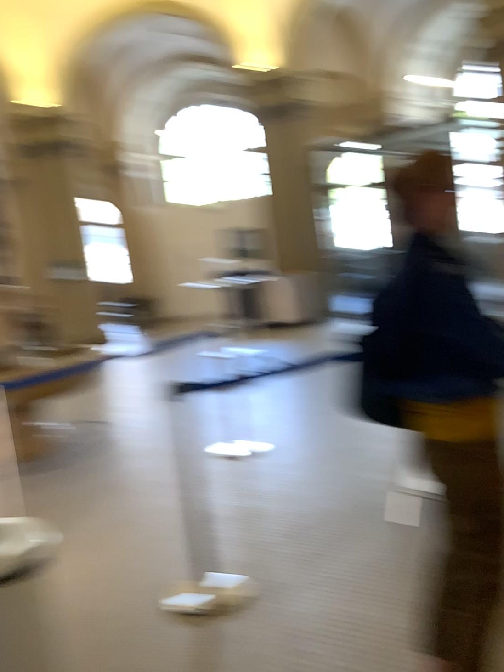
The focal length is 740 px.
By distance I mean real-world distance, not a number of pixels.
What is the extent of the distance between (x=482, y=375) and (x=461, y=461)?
228mm

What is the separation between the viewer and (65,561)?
373 cm

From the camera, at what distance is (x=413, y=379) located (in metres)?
1.94

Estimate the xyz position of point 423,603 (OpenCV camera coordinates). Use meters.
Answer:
(0.52, 0.82, 2.25)

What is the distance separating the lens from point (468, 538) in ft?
6.29

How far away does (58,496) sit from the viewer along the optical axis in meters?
4.80

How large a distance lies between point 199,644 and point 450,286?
176 centimetres

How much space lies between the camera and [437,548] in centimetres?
213

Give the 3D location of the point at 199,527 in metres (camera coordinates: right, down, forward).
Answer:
(-0.29, 1.05, 4.04)

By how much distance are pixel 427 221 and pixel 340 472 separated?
3022mm

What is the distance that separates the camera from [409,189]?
189cm

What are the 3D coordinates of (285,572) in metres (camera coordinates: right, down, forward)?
(0.15, 1.07, 3.32)

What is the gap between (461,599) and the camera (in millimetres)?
1953

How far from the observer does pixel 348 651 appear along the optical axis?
8.55 ft

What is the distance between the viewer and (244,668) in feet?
8.53
